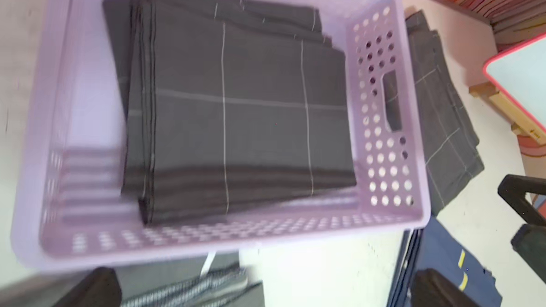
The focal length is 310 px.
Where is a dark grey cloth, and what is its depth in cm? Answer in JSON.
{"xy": [454, 163], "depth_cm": 47.0}
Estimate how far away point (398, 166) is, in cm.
33.7
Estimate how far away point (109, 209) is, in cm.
24.0
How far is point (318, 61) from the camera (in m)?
0.363
